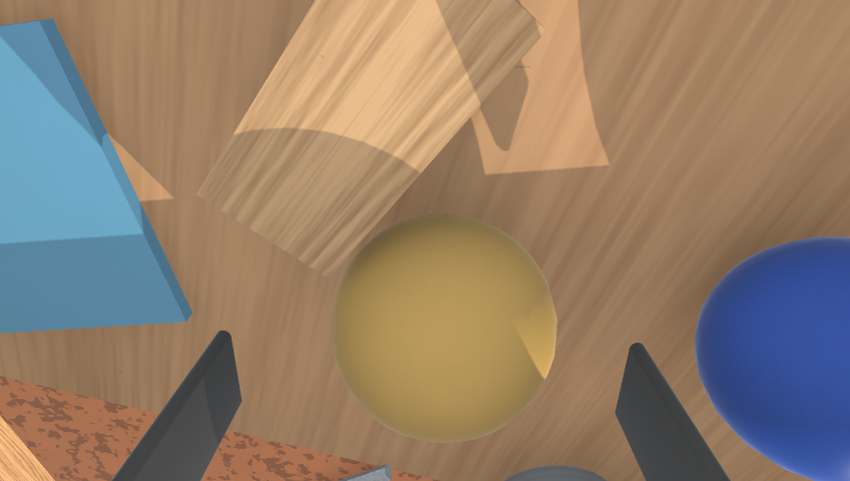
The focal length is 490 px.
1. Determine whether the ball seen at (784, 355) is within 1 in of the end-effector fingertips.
nope
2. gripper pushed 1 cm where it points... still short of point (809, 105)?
yep
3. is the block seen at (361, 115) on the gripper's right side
nope
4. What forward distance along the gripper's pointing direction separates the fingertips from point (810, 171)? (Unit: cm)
2.3
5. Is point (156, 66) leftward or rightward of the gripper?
left
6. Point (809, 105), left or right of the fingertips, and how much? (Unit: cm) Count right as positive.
+8.7
